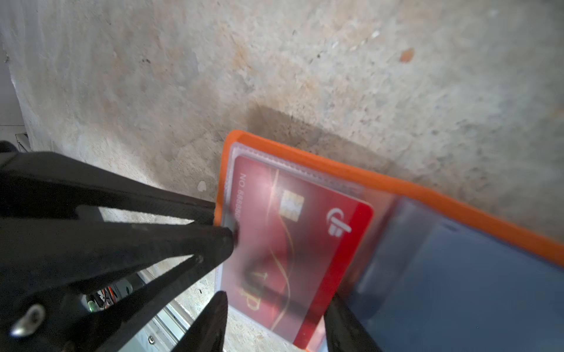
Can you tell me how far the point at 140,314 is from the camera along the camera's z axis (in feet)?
0.257

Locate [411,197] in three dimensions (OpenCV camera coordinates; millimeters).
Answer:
(46, 3, 65)

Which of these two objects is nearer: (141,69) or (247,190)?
(247,190)

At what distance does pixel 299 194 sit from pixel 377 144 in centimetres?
3.4

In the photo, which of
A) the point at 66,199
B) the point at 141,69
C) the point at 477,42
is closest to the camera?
the point at 477,42

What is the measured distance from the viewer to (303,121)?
0.085 metres

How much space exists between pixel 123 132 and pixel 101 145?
0.170 ft

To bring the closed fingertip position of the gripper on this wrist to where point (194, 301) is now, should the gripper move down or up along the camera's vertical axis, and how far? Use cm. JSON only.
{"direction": "down", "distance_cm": 4.2}

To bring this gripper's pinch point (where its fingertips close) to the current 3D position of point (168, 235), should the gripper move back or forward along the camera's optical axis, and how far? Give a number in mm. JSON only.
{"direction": "back", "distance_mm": 22}

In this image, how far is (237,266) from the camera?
0.100m

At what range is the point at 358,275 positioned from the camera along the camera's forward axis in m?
0.076

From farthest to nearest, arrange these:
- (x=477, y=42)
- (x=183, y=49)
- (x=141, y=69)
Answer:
(x=141, y=69) > (x=183, y=49) > (x=477, y=42)

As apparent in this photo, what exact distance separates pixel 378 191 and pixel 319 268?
36 mm

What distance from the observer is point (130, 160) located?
17.3 centimetres

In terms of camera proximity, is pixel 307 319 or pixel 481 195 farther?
pixel 307 319

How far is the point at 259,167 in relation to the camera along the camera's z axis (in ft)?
0.251

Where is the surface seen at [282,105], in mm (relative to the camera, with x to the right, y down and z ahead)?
(4, -35, 88)

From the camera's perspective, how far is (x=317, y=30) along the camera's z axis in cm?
7.4

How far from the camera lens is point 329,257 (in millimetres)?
77

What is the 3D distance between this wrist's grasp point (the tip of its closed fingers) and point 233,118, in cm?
8.8

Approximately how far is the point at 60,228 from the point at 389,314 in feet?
0.362

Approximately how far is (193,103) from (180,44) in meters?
0.029

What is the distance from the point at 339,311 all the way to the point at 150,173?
16.0 centimetres

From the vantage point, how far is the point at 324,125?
8.1cm

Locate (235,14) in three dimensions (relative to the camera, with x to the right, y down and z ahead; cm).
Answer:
(-1.7, -7.4, 8.9)

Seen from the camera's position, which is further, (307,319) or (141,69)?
(141,69)

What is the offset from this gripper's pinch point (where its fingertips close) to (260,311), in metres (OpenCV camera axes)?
(-0.005, 0.009, 0.009)
